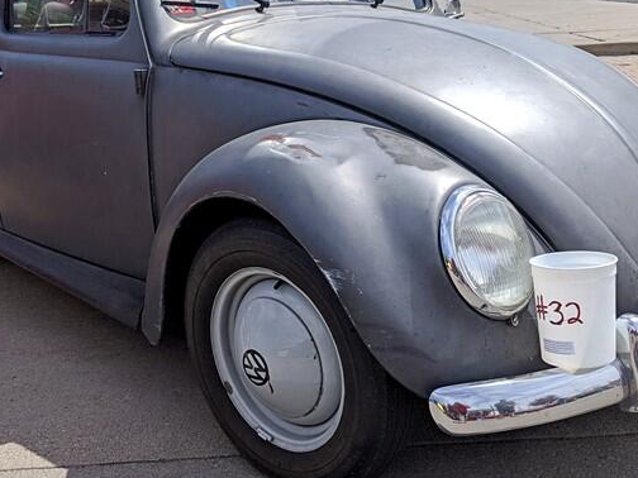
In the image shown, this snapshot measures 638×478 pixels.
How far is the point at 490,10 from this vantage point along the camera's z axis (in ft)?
51.2

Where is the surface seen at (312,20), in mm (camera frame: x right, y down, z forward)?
(-25, -778, 3017)

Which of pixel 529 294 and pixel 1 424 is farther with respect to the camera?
pixel 1 424

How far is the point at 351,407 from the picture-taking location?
2.21 meters

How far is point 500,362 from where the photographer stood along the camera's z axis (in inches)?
82.0

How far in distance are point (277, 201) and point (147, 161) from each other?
86 cm

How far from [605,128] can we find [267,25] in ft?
3.95

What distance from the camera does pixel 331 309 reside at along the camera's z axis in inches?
85.7

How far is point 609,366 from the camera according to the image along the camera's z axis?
2.01m

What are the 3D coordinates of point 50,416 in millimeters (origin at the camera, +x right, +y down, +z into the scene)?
(-901, 593, 2953)

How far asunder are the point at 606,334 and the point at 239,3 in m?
1.84

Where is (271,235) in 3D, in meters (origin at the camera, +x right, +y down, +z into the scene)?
(-0.13, -0.01, 2.30)

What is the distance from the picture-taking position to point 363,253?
209 cm

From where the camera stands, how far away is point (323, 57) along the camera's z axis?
2.61m

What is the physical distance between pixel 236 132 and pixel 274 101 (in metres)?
0.16

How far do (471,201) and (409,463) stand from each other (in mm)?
894

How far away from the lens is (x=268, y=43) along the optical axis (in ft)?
9.07

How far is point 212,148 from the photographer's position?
2696 millimetres

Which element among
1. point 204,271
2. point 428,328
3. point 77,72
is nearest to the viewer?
point 428,328

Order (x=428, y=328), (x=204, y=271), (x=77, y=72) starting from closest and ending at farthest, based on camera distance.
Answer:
1. (x=428, y=328)
2. (x=204, y=271)
3. (x=77, y=72)

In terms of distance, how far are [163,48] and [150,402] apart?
3.97ft

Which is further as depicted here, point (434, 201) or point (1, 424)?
point (1, 424)

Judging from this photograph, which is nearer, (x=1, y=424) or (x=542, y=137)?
(x=542, y=137)
